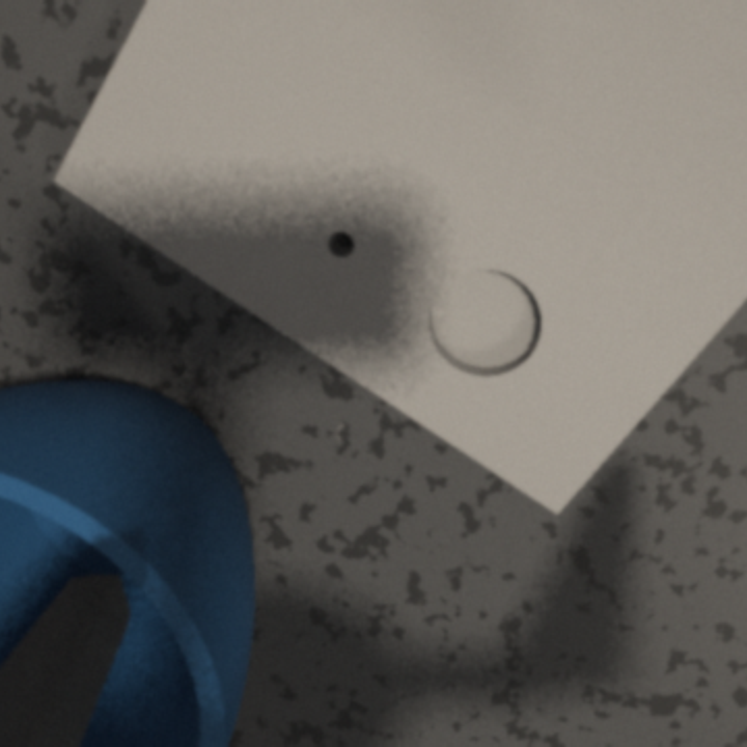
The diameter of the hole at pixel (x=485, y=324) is 0.9 inches.
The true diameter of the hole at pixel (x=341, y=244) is 0.2 inches.
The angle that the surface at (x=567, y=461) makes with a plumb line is 90°.
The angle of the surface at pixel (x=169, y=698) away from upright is 13°.
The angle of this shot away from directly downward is 23°.
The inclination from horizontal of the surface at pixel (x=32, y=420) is 83°.
